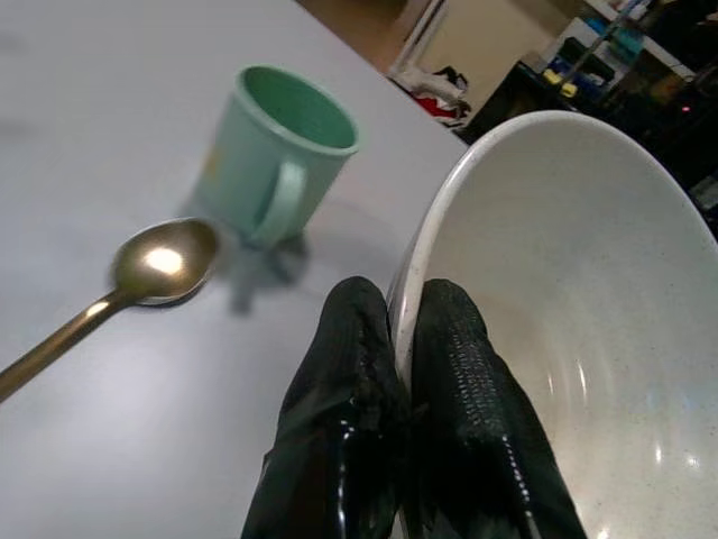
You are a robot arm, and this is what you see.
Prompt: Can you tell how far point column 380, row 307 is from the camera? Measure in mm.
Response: approx. 78 millimetres

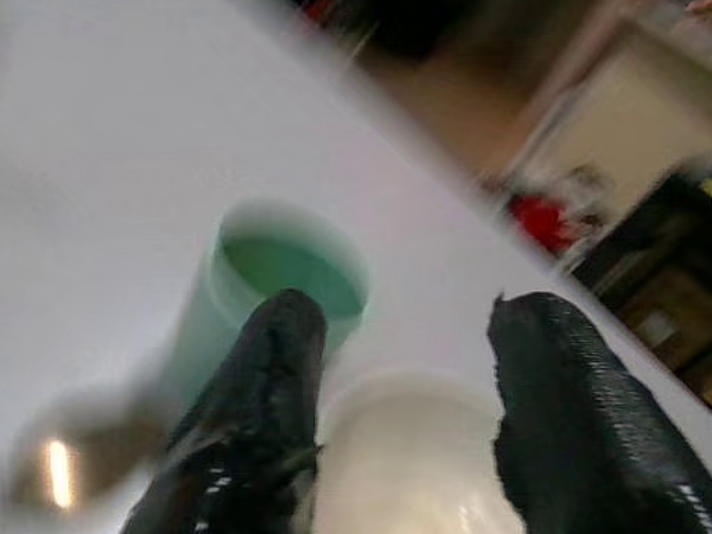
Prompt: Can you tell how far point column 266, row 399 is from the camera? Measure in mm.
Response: approx. 67 millimetres

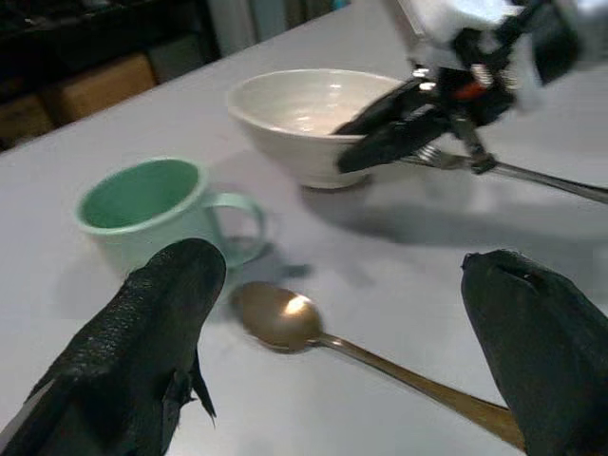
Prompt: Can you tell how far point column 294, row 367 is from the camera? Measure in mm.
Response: approx. 230 millimetres

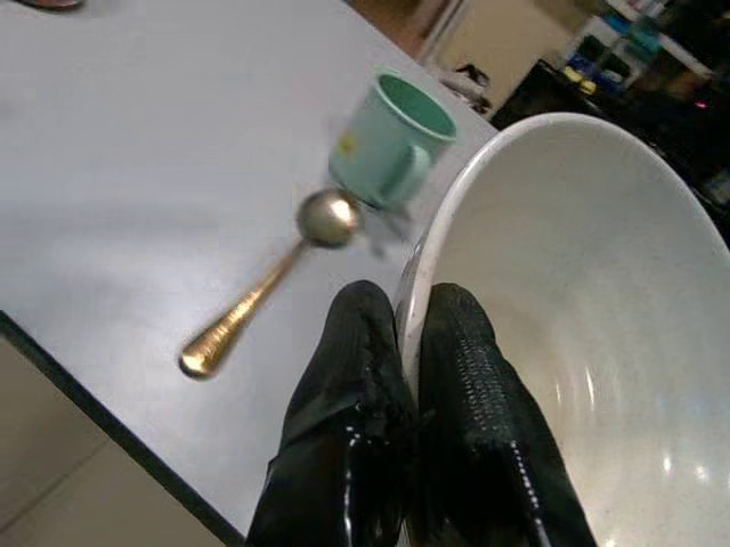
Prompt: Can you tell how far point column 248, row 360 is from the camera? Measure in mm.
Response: approx. 231 millimetres

